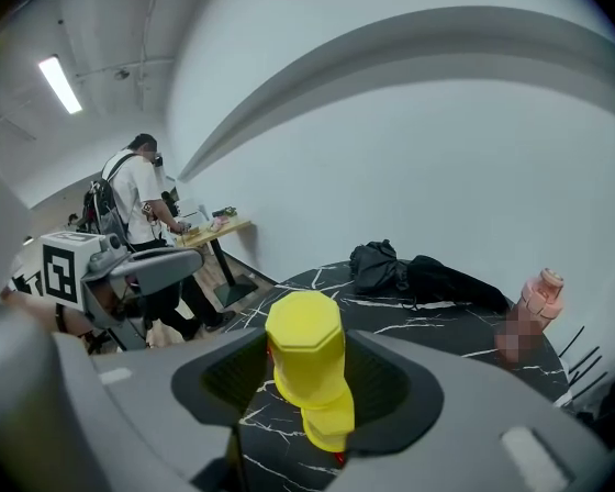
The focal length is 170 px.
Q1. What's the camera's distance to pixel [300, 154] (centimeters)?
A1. 80

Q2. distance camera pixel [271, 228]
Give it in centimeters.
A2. 126

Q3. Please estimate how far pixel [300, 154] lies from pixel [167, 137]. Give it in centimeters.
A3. 376

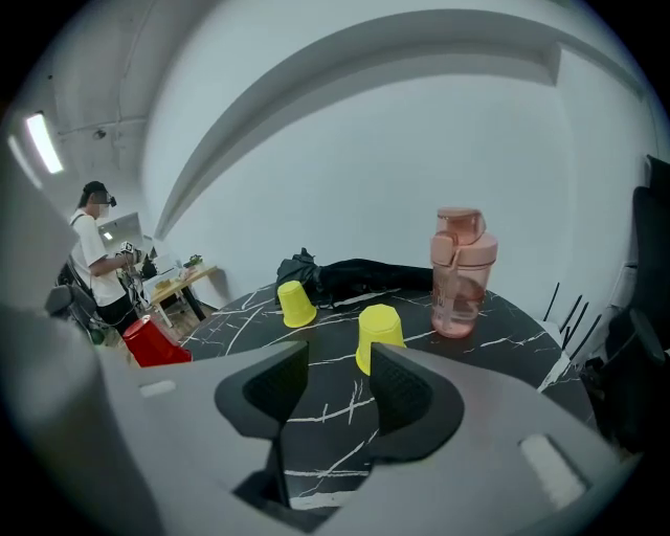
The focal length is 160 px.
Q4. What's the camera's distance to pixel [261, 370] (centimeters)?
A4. 6

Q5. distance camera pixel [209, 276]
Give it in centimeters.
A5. 148

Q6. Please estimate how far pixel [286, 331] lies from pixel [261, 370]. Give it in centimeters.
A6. 26

